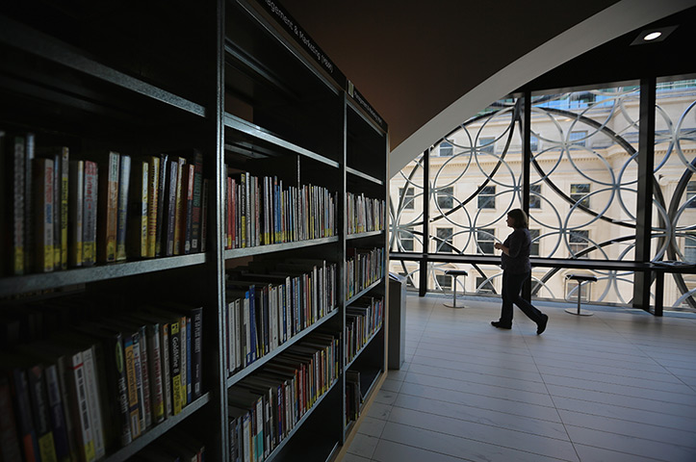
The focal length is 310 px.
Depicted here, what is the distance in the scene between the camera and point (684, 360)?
3.61m

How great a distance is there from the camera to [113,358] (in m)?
0.78

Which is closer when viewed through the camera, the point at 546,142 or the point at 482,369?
the point at 482,369

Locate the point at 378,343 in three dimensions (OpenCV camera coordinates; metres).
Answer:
(0.31, 1.13, 3.16)

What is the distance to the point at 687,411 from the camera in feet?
8.63

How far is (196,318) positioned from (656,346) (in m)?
5.47

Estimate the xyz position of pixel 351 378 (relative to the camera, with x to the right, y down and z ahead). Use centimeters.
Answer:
(3, 112, 238)

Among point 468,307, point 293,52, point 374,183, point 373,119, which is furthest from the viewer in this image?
point 468,307

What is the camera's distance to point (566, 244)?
591cm

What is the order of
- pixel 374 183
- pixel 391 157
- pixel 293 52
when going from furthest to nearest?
pixel 391 157
pixel 374 183
pixel 293 52

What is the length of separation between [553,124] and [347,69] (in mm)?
4491

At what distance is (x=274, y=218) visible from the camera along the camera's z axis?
4.67ft

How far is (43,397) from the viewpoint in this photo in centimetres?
66

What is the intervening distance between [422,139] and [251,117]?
271 centimetres

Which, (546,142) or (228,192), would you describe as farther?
(546,142)

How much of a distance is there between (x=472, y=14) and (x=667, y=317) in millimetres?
5749

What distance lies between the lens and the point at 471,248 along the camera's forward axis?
21.3ft

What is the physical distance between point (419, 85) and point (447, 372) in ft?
10.9

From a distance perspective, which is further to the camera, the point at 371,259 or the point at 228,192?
the point at 371,259

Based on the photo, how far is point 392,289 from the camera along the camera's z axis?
347 centimetres

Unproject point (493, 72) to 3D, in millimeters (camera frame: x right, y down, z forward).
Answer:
(1619, -1764, 3504)

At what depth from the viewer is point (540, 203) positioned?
6070 mm

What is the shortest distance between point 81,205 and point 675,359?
5492 millimetres
